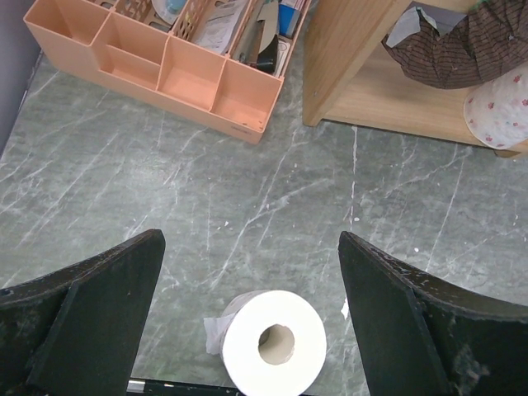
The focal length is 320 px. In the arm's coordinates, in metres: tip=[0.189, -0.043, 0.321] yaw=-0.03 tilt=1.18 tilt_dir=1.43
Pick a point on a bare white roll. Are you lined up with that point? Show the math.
Bare white roll: at (289, 326)
Where the gripper would land if lowered straight down: (212, 278)
Offset right in the image ≈ 0.072 m
Offset up in the image ≈ -0.054 m
Image right, in the arm's axes = (cos(yaw), sin(yaw)) = (cos(-0.03), sin(-0.03)) = (1.000, -0.030)
Image up, in the arm's axes = (-sin(yaw), cos(yaw)) = (0.030, 1.000)
Move = offset right · image right + offset up · image up = 0.072 · (1.000, -0.030) + (-0.054) · (0.030, 1.000) = (0.070, -0.056) m
New position = tip + move = (0.189, -0.043) + (0.070, -0.056) = (0.259, -0.099) m
Length of the move = √(0.070² + (-0.056)²) = 0.090 m
Lined up (within 0.02 m)? 0.090 ≥ 0.02, so no
